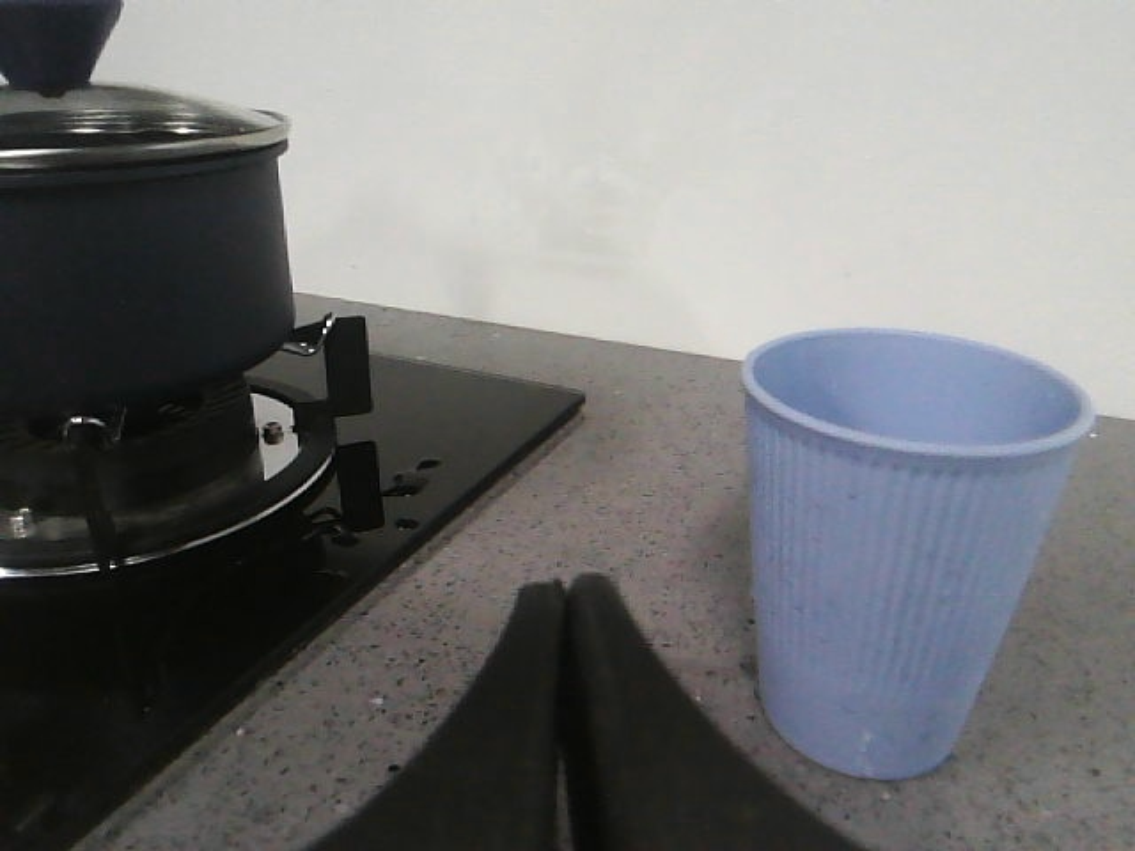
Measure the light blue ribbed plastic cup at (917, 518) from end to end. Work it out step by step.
Physical size ~ 12.2 cm
Edge pixels: (917, 334), (917, 773)
Apparent size = 773 - 334 = 439 px
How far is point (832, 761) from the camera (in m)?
0.239
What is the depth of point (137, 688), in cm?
26.2
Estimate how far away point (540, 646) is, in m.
0.092
